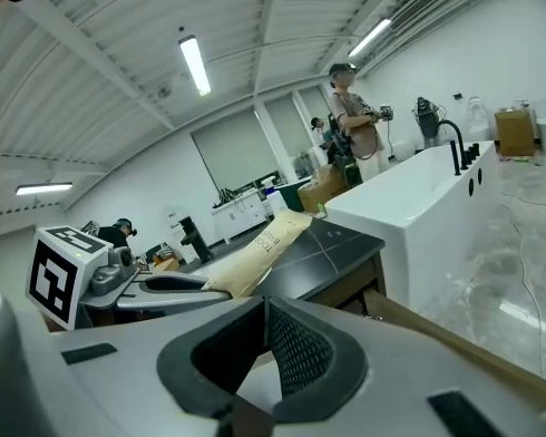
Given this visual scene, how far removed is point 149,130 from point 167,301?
4.04m

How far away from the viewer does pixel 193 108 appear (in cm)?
292.6

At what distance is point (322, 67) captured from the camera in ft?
10.02

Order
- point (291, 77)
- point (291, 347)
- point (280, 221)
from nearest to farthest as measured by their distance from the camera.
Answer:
point (291, 347)
point (280, 221)
point (291, 77)

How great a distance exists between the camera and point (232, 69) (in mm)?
2315

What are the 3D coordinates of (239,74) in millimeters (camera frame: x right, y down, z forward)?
(-614, -2693, 2523)

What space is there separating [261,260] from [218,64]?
322.1 centimetres

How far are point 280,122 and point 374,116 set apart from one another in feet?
9.44

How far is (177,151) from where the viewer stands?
3.24 meters

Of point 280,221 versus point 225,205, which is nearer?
point 280,221

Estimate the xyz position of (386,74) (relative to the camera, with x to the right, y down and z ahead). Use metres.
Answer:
(2.849, -3.551, 2.949)

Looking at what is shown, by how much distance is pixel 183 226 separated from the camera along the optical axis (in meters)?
0.57

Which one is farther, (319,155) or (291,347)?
(319,155)

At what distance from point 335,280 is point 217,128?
4.06 meters

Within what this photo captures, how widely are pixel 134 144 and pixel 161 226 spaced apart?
76.03 inches

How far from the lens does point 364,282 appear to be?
0.28 metres

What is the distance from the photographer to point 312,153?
4.01m

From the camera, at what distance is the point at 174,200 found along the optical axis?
3370mm

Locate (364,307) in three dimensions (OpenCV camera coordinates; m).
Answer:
(0.209, 0.201, 0.334)

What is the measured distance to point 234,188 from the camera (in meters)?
3.75

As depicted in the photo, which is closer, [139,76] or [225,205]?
[139,76]

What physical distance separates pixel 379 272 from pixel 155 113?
3319 millimetres

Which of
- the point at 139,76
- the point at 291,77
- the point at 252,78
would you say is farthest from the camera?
the point at 291,77
